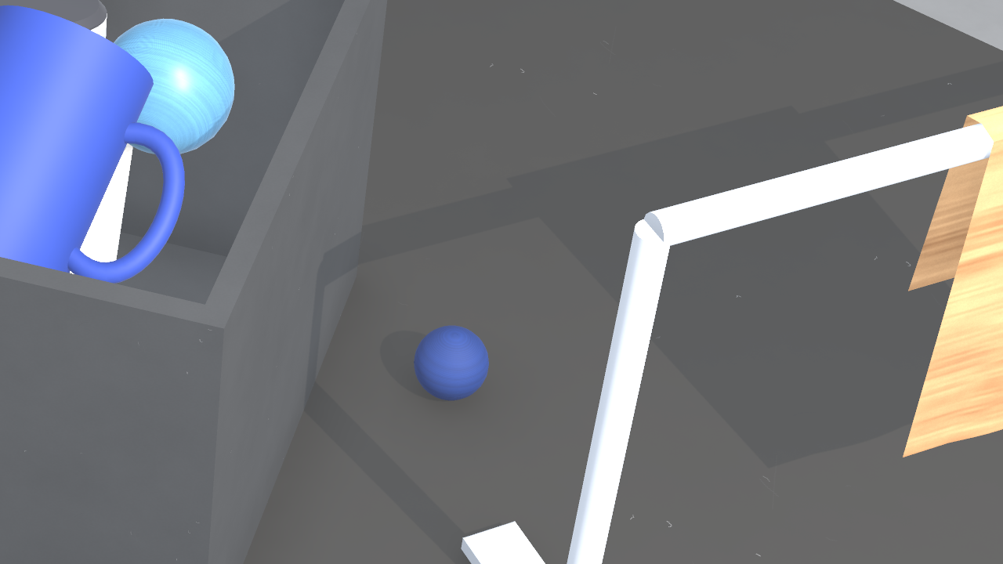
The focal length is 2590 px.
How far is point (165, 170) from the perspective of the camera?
1.172 meters

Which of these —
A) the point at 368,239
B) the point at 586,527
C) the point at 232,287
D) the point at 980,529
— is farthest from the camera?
the point at 368,239

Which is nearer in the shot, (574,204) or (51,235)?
(51,235)

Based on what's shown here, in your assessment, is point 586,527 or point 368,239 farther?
point 368,239

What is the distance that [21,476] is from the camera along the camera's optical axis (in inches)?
45.87

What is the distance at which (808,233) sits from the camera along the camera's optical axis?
1.529m

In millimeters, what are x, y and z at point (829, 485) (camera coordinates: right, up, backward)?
(173, -107, -1371)

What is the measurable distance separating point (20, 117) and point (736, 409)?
1.490 feet

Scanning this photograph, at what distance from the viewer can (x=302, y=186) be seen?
47.11 inches

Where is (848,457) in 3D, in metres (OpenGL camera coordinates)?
(0.186, -0.094, -1.389)

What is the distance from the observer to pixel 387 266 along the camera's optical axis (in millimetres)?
1461

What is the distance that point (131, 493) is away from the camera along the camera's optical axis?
1.157m

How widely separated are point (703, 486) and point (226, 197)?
30.4 centimetres

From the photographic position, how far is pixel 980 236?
1.186 m

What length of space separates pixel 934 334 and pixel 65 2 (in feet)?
1.717

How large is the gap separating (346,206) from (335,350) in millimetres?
93

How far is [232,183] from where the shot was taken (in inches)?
55.59

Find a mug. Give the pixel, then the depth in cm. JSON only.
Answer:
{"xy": [72, 142], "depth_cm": 114.8}
